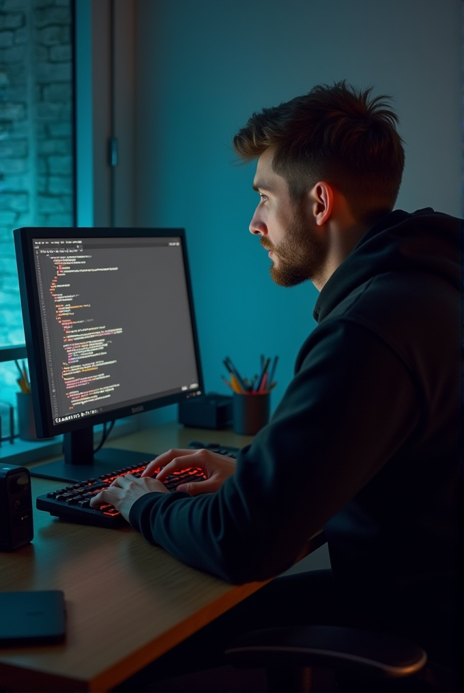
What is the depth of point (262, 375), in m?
1.979
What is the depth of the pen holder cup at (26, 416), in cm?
180.0
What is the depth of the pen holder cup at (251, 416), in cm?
191.8
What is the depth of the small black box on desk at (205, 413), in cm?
200.2
